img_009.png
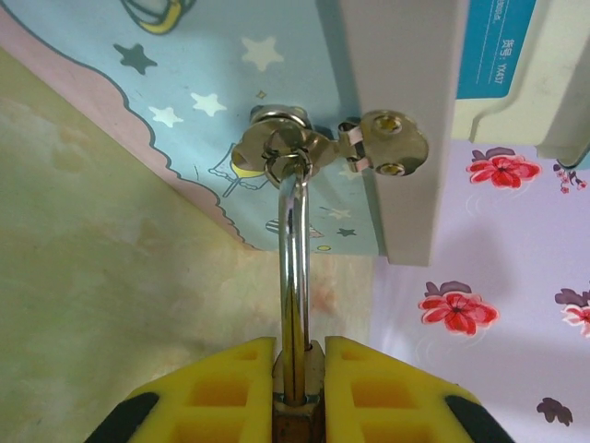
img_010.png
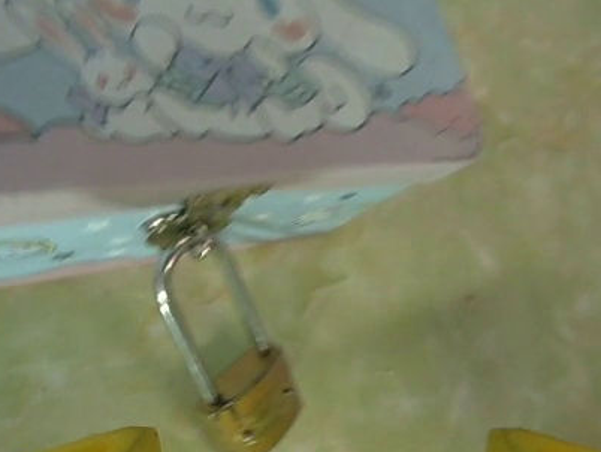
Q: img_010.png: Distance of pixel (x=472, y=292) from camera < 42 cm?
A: yes
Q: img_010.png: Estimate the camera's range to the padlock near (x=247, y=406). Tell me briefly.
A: The padlock near (x=247, y=406) sits about 16.6 cm away.
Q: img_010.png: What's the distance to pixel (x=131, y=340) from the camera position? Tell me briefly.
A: Pixel (x=131, y=340) sits about 17.5 cm away.
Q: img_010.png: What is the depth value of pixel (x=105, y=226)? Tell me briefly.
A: The camera is 13.2 cm from pixel (x=105, y=226).
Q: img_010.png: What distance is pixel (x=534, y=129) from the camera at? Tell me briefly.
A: Maybe 34.1 cm.
